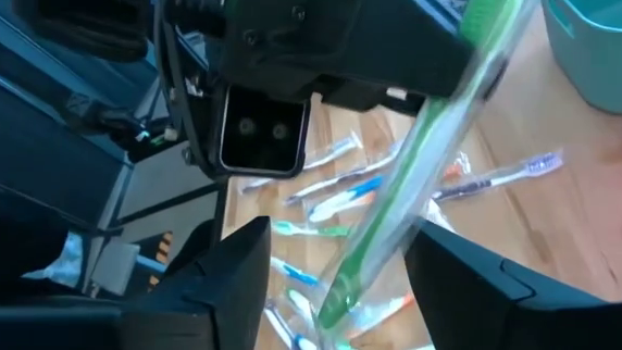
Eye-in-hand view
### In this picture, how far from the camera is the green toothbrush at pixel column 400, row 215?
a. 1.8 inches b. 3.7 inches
b.

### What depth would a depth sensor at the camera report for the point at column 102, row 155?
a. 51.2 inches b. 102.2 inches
b.

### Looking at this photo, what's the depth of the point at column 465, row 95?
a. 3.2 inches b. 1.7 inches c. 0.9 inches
a.

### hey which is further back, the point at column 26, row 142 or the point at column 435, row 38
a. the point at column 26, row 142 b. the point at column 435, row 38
a.

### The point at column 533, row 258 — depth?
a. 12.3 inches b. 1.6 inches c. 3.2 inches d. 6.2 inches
a.

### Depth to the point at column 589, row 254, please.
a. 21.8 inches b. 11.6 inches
b.

